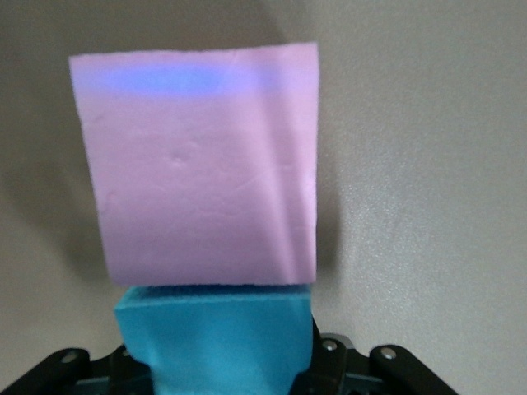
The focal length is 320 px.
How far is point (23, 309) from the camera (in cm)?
16.5
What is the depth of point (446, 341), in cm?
15.8
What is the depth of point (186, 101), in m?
0.078
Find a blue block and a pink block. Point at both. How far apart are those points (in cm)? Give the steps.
Blue block: pixel (207, 339), depth: about 9.2 cm
Pink block: pixel (200, 139), depth: about 8.0 cm
Difference across the image: about 5.6 cm
Depth difference = 9.2 - 8.0 = 1.2 cm
Straight-line distance = sqrt(difference across the image^2 + depth difference^2) = sqrt(5.6^2 + 1.2^2) = 5.7 cm
